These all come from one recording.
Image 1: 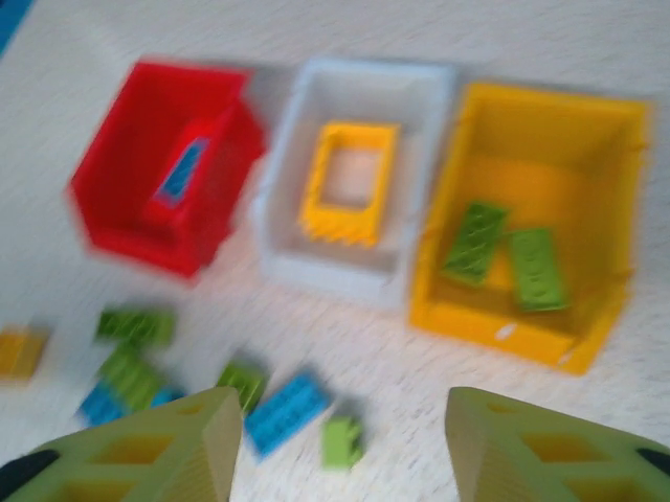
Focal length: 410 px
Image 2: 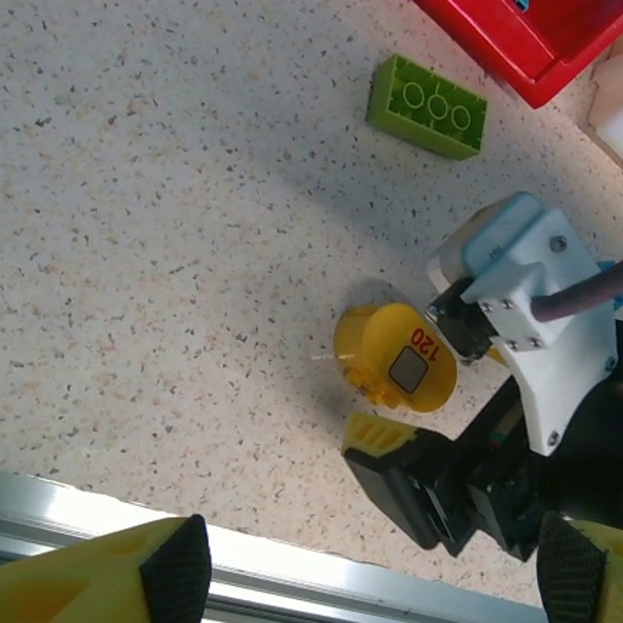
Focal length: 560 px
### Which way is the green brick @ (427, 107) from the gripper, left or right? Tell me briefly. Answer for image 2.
That's right.

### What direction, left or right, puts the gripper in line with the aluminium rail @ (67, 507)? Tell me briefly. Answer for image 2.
That's left.

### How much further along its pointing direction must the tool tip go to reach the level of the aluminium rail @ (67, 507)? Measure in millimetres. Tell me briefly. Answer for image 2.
About 106 mm.

